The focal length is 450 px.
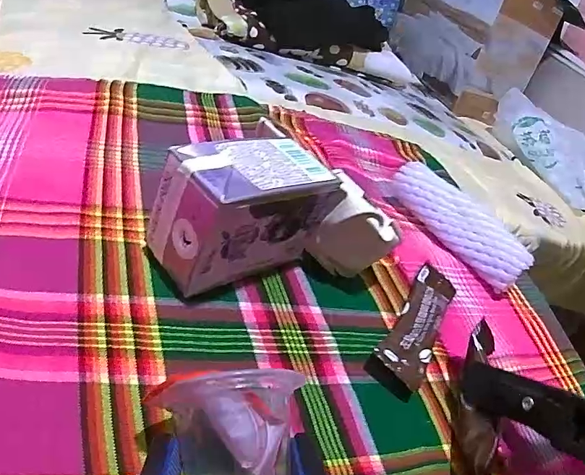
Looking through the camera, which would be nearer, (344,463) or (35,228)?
(344,463)

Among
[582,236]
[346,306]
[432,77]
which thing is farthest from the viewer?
[432,77]

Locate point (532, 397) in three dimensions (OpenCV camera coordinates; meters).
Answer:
(0.089, 0.052, 0.137)

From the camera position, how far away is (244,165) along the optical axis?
17.1 cm

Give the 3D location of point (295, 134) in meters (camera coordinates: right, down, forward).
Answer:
(0.003, -0.080, 0.340)

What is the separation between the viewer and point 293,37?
955mm

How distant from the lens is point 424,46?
1.287 m

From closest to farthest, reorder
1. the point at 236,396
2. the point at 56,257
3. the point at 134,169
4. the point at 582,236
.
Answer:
the point at 236,396 < the point at 56,257 < the point at 134,169 < the point at 582,236

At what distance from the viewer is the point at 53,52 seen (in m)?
0.560

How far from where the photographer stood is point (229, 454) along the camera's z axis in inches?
3.88

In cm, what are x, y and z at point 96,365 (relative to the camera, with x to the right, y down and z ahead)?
(-6.6, 4.2, 13.6)

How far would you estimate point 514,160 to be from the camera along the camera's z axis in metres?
1.049

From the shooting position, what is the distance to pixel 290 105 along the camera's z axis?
662 mm

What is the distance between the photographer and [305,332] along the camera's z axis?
188 millimetres

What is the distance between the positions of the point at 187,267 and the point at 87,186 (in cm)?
8.6

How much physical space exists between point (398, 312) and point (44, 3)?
3.242ft

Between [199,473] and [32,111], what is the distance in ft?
0.843

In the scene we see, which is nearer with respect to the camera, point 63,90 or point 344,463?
point 344,463

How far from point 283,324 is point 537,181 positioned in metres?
1.031

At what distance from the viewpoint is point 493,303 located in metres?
0.276

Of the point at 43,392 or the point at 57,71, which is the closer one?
the point at 43,392

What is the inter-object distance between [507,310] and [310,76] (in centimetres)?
71.1

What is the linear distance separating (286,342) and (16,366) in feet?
0.347
